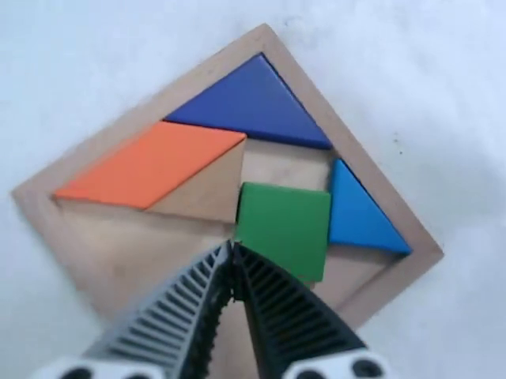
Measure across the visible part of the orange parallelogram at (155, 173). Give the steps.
Real size ≈ 2.5 cm
Opposite edges: (132, 139), (169, 193)
Size in pixels = sqrt((169 - 132)^2 + (193 - 139)^2) = 65 px
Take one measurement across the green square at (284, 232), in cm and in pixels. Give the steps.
Real size ≈ 3.5 cm
Opposite edges: (237, 227), (327, 238)
Size in pixels = sqrt((327 - 237)^2 + (238 - 227)^2) = 91 px
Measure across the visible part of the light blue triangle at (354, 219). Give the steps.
Real size ≈ 2.4 cm
Opposite edges: (329, 240), (375, 203)
Size in pixels = sqrt((375 - 329)^2 + (240 - 203)^2) = 59 px
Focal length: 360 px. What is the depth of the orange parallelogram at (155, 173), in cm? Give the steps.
Distance from the camera = focal length * real size / size in pixels = 360 * 2.5 / 65 = 13.8 cm
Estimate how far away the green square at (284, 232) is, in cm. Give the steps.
Distance from the camera = focal length * real size / size in pixels = 360 * 3.5 / 91 = 13.8 cm
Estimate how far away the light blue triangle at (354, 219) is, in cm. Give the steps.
Distance from the camera = focal length * real size / size in pixels = 360 * 2.4 / 59 = 14.6 cm
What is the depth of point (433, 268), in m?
0.150
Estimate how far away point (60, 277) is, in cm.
13.8
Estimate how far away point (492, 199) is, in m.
0.156
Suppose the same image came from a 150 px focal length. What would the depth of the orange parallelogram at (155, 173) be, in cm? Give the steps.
Distance from the camera = focal length * real size / size in pixels = 150 * 2.5 / 65 = 5.8 cm
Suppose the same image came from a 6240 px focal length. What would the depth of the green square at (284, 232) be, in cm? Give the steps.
Distance from the camera = focal length * real size / size in pixels = 6240 * 3.5 / 91 = 240.0 cm
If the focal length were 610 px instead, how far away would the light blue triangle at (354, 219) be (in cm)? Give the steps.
Distance from the camera = focal length * real size / size in pixels = 610 * 2.4 / 59 = 24.8 cm
